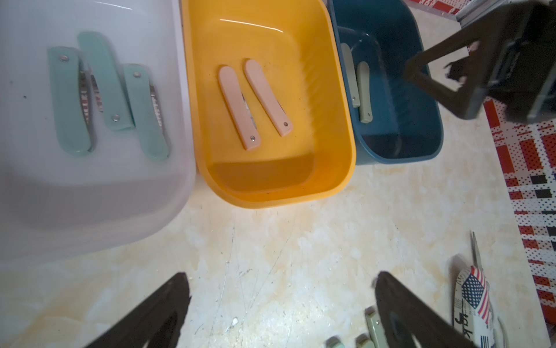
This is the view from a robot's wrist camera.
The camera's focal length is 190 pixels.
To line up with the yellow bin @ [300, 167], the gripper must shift right.
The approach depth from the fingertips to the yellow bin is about 17.1 centimetres.
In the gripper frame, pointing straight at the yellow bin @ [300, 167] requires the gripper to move down.
